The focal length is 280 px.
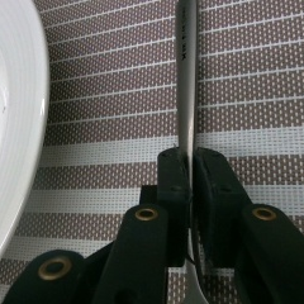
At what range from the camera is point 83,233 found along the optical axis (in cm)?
12.6

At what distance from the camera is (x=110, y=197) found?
0.412 feet

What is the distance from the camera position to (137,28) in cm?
14.5

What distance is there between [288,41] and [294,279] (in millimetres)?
102

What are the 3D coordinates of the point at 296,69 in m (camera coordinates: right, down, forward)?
(0.059, -0.034, 0.110)

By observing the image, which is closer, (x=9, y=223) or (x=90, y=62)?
(x=9, y=223)

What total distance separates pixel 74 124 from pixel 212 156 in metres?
0.083

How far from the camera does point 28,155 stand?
0.103m

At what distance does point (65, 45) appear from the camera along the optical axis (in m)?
0.161

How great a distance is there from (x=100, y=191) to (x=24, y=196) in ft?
0.121

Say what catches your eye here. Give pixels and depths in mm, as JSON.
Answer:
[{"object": "silver utensil", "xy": [186, 76], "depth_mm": 110}]

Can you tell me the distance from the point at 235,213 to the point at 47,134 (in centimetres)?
11.3

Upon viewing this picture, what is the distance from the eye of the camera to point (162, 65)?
0.134 meters

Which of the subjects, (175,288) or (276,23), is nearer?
(175,288)

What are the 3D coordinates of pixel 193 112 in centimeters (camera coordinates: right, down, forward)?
(1.7, -1.6, 11.2)

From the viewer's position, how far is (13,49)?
0.419ft

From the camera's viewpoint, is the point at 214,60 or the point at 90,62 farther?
the point at 90,62

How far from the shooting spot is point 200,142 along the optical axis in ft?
0.362
